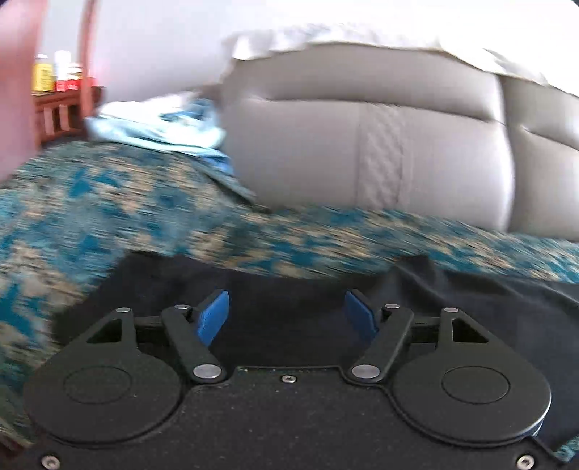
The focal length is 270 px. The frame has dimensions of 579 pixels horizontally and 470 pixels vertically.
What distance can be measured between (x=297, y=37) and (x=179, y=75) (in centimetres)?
54.5

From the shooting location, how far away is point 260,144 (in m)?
0.542

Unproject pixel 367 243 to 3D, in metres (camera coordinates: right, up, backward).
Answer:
(0.118, -0.024, -0.391)

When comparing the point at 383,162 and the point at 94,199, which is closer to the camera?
the point at 94,199

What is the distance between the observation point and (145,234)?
0.320m

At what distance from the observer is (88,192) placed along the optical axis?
0.924 feet

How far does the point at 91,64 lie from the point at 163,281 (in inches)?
51.04

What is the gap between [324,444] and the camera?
0.038 meters

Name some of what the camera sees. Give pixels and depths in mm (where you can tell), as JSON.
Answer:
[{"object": "crumpled light-blue cloth", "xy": [159, 126], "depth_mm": 482}, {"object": "wooden side table", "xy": [62, 108]}, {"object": "padded beige headboard", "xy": [362, 144], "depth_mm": 489}, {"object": "yellow container", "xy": [42, 76]}, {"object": "dark pants", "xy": [282, 325], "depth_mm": 223}, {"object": "red box", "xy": [70, 84]}]

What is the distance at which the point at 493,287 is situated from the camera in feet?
0.749

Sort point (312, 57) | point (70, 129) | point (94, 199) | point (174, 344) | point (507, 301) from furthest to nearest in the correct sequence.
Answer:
1. point (70, 129)
2. point (312, 57)
3. point (94, 199)
4. point (507, 301)
5. point (174, 344)

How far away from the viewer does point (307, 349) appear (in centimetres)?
19.9

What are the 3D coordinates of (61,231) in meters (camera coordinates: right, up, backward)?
(-0.252, -0.004, -0.222)

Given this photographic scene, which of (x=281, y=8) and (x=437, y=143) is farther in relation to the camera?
(x=281, y=8)

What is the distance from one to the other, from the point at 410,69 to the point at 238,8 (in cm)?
63.6

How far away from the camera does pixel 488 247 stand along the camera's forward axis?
0.360 metres

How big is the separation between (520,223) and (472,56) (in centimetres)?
41.9

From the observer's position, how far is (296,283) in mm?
277
